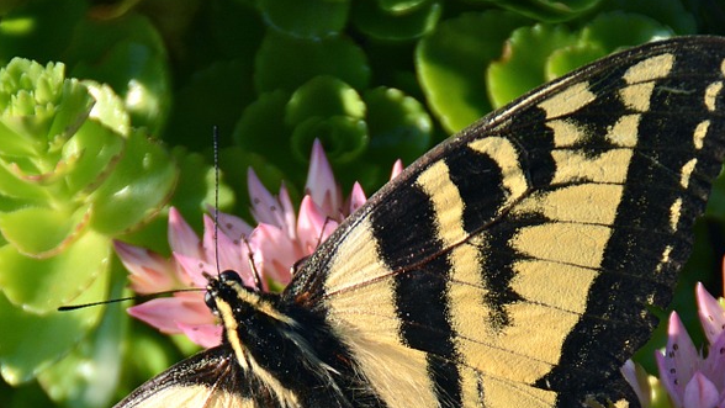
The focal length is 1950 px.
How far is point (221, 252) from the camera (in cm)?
15.5
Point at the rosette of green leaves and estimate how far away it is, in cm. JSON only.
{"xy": [48, 215], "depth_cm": 16.3}
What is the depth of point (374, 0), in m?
0.173
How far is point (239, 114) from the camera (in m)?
0.176
